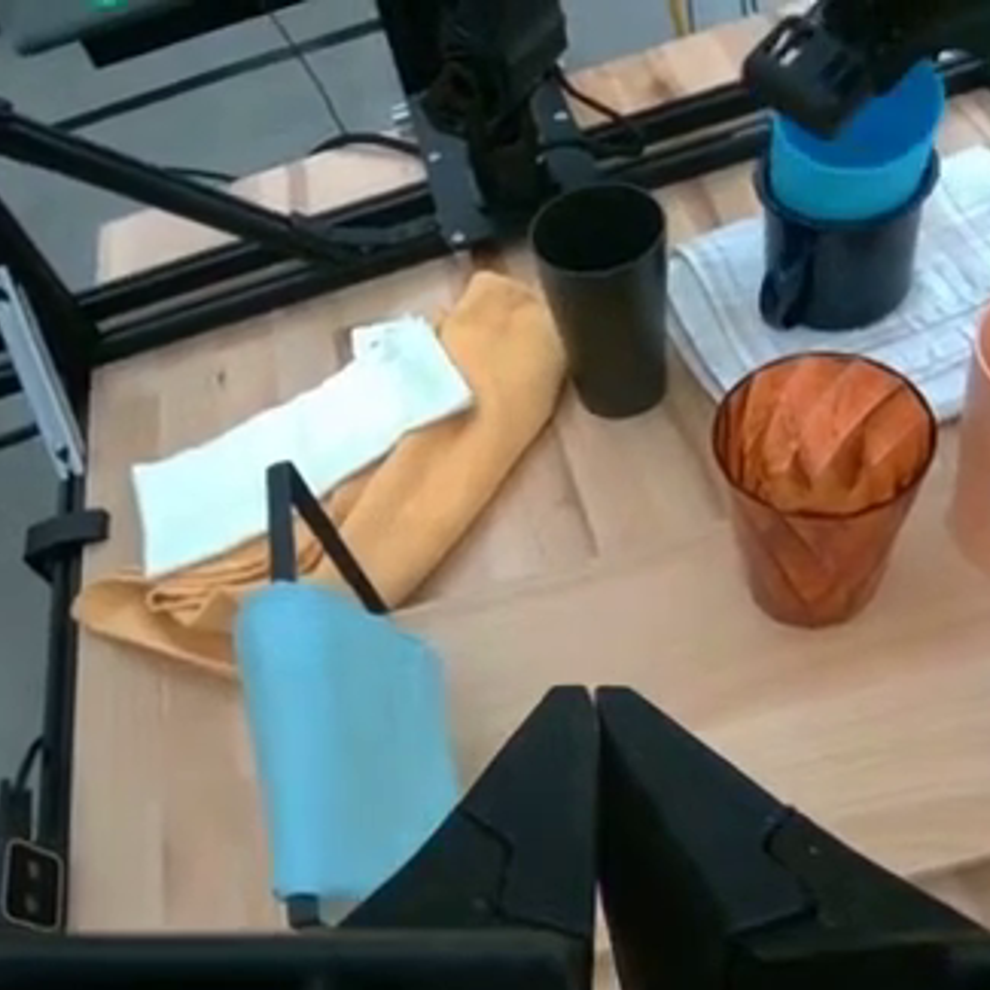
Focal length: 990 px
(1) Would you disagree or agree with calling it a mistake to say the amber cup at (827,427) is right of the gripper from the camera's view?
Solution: disagree
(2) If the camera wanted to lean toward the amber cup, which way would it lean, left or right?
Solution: right
